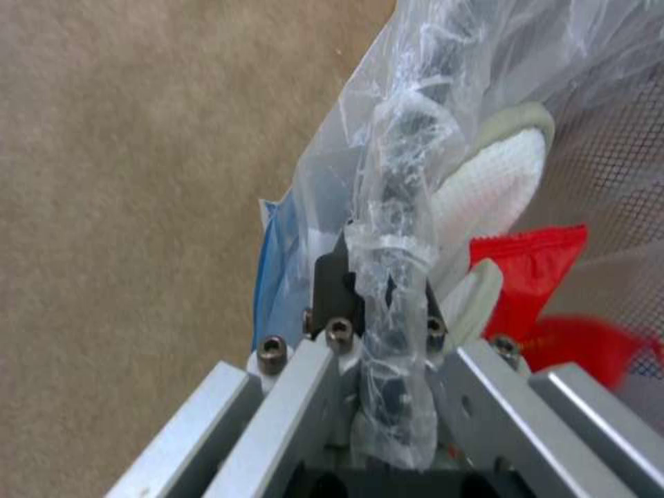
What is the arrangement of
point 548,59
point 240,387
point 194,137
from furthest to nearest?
point 194,137 > point 548,59 > point 240,387

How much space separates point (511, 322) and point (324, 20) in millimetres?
584

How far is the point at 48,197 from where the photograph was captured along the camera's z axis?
0.36 metres

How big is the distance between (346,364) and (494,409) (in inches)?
1.52

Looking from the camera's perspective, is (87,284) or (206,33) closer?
(87,284)

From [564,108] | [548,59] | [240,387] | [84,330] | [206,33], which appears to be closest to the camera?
[240,387]

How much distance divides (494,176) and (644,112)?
9.5cm

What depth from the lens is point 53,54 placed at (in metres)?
0.41

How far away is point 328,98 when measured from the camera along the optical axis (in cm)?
55.3

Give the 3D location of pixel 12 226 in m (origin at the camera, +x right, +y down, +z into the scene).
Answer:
(-0.329, -0.020, 0.341)

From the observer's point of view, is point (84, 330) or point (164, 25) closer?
point (84, 330)

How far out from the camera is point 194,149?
43.9 centimetres

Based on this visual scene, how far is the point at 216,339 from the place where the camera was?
375 millimetres

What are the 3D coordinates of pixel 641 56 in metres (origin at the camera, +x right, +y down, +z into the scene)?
(0.147, -0.070, 0.158)

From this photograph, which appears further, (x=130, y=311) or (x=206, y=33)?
(x=206, y=33)

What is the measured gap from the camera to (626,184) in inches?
7.24

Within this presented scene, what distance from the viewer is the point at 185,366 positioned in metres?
0.36

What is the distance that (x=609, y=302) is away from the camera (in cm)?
20.2

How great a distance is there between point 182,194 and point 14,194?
16.5cm

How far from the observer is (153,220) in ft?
1.29

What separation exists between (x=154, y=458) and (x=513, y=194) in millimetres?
154

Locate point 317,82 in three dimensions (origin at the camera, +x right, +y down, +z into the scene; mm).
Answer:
(-25, -211, 555)
